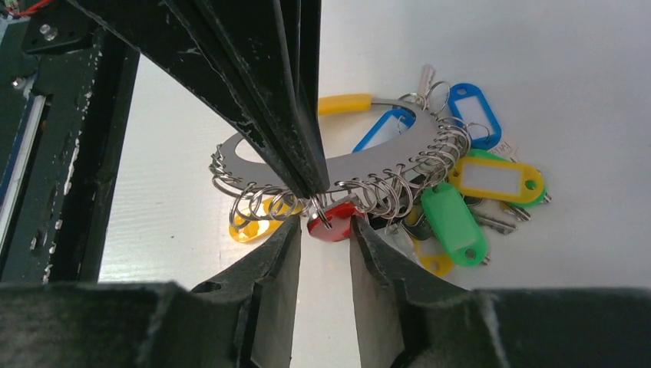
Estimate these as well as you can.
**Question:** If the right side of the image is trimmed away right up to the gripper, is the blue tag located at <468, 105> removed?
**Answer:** Yes.

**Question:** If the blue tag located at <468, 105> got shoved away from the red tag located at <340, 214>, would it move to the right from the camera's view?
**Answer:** Yes.

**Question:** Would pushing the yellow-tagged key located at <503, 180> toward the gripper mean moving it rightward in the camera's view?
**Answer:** No.

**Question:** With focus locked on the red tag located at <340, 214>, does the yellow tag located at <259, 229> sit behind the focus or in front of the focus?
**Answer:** Behind the focus.

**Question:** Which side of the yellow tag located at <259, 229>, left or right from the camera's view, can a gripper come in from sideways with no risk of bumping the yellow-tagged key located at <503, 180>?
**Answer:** Left.

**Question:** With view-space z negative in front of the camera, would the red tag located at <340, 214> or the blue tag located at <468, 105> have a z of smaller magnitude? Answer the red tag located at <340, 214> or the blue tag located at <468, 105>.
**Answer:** The red tag.

